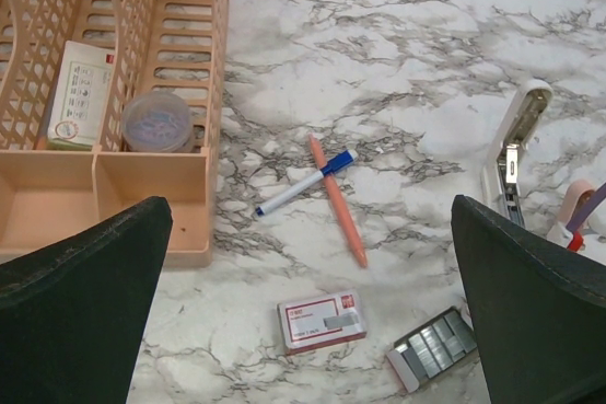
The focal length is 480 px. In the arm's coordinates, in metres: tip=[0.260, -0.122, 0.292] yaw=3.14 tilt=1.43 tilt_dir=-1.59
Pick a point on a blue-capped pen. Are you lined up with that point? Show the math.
Blue-capped pen: at (342, 160)
Where the gripper would land if it went straight down: (267, 349)
Offset right in the picture ≈ 0.060 m
Offset up in the picture ≈ 0.166 m
Picture right, in the arm's axes = (cos(yaw), sin(yaw)) = (cos(3.14), sin(3.14)) = (-1.000, 0.002)
Picture up, in the arm's axes = (-sin(yaw), cos(yaw)) = (-0.002, -1.000)
Move = offset right * picture right + offset up * picture up = 0.060 * (-1.000, 0.002) + 0.166 * (-0.002, -1.000) = (-0.060, -0.166) m
Goal = tip + move = (0.260, -0.122) + (-0.060, -0.166) = (0.200, -0.288) m
Length of the move = sqrt((-0.060)^2 + (-0.166)^2) = 0.177 m
Lined up (within 0.02 m)? 0.177 >= 0.02, so no
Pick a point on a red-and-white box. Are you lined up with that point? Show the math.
Red-and-white box: at (323, 322)
Where the gripper would land if it went straight down: (267, 349)
Offset right in the picture ≈ 0.043 m
Offset up in the picture ≈ 0.020 m
Picture right, in the arm's axes = (cos(yaw), sin(yaw)) = (cos(3.14), sin(3.14)) = (-1.000, 0.002)
Picture up, in the arm's axes = (-sin(yaw), cos(yaw)) = (-0.002, -1.000)
Move = offset right * picture right + offset up * picture up = 0.043 * (-1.000, 0.002) + 0.020 * (-0.002, -1.000) = (-0.043, -0.020) m
Goal = tip + move = (0.260, -0.122) + (-0.043, -0.020) = (0.217, -0.142) m
Length of the move = sqrt((-0.043)^2 + (-0.020)^2) = 0.047 m
Lined up (within 0.02 m)? 0.047 >= 0.02, so no
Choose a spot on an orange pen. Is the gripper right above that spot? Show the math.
Orange pen: at (339, 204)
Where the gripper would land if it went straight down: (267, 349)
Offset right in the picture ≈ 0.059 m
Offset up in the picture ≈ 0.127 m
Picture right, in the arm's axes = (cos(yaw), sin(yaw)) = (cos(3.14), sin(3.14)) = (-1.000, 0.002)
Picture up, in the arm's axes = (-sin(yaw), cos(yaw)) = (-0.002, -1.000)
Move = offset right * picture right + offset up * picture up = 0.059 * (-1.000, 0.002) + 0.127 * (-0.002, -1.000) = (-0.059, -0.127) m
Goal = tip + move = (0.260, -0.122) + (-0.059, -0.127) = (0.201, -0.249) m
Length of the move = sqrt((-0.059)^2 + (-0.127)^2) = 0.140 m
Lined up (within 0.02 m)? 0.140 >= 0.02, so no
